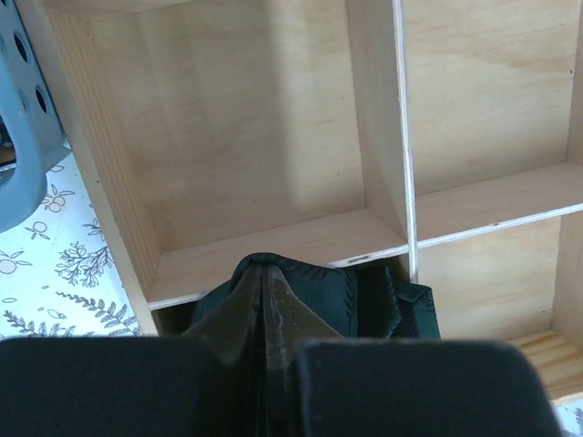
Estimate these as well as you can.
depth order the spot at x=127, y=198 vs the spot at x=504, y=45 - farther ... The spot at x=504, y=45.
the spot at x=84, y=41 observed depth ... 14 centimeters.
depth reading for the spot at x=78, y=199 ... 18 centimeters.
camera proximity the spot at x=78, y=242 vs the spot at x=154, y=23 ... The spot at x=154, y=23.
